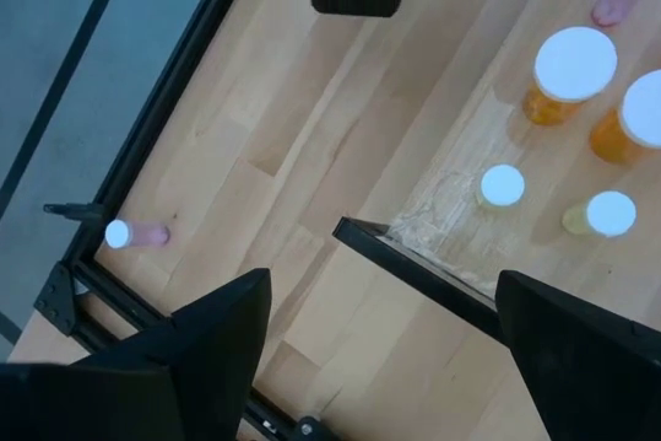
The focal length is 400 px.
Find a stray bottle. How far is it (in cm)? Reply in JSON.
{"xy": [576, 60], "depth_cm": 24.2}
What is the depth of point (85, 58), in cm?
148.3
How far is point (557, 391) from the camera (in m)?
0.081
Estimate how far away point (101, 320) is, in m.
0.445
